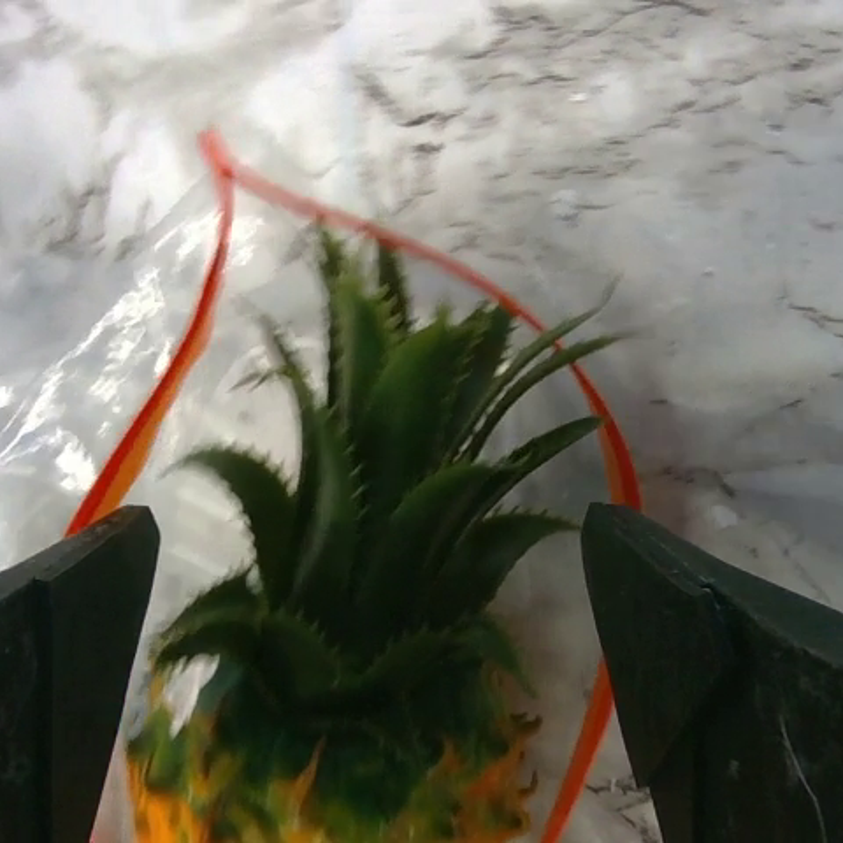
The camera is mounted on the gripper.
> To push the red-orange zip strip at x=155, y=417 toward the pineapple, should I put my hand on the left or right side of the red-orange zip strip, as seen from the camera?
Left.
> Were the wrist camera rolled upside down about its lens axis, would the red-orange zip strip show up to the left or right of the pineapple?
Right.
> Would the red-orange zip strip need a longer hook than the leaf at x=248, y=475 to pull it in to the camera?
Yes.
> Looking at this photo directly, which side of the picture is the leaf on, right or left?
Left.
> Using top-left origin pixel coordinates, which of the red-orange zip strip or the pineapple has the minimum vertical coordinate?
The red-orange zip strip.
